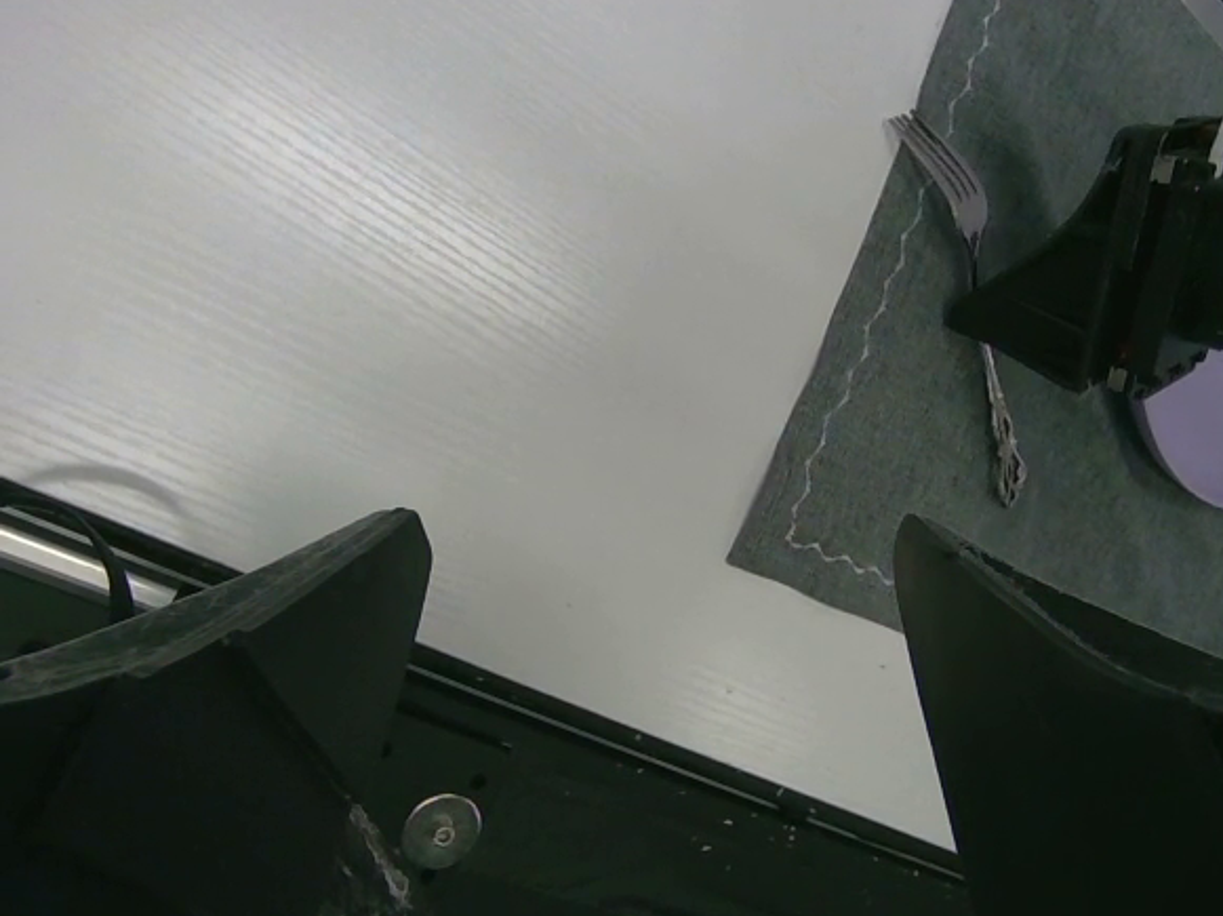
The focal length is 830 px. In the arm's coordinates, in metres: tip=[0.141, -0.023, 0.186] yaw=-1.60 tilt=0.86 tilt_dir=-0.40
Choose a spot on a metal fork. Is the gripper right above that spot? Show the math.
Metal fork: at (952, 173)
Where the gripper would land: (494, 429)
Gap right in the picture ≈ 0.214 m
Gap up in the picture ≈ 0.114 m
Picture right, in the arm's axes = (cos(yaw), sin(yaw)) = (cos(-1.60), sin(-1.60)) = (-0.029, -1.000)
Picture up, in the arm's axes = (-sin(yaw), cos(yaw)) = (1.000, -0.029)
Move = gap right × picture right + gap up × picture up = 0.214 × (-0.029, -1.000) + 0.114 × (1.000, -0.029) = (0.108, -0.217) m
Goal = tip + move = (0.141, -0.023) + (0.108, -0.217) = (0.249, -0.240) m
Distance to move = √(0.108² + (-0.217)²) = 0.242 m
Lined up (within 0.02 m)? 0.242 ≥ 0.02, so no
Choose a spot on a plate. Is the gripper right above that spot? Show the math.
Plate: at (1200, 430)
Where the gripper would land: (494, 429)
Gap right in the picture ≈ 0.394 m
Gap up in the picture ≈ -0.014 m
Picture right, in the arm's axes = (cos(yaw), sin(yaw)) = (cos(-1.60), sin(-1.60)) = (-0.029, -1.000)
Picture up, in the arm's axes = (-sin(yaw), cos(yaw)) = (1.000, -0.029)
Move = gap right × picture right + gap up × picture up = 0.394 × (-0.029, -1.000) + (-0.014) × (1.000, -0.029) = (-0.025, -0.394) m
Goal = tip + move = (0.141, -0.023) + (-0.025, -0.394) = (0.116, -0.417) m
Distance to move = √((-0.025)² + (-0.394)²) = 0.395 m
Lined up (within 0.02 m)? 0.395 ≥ 0.02, so no
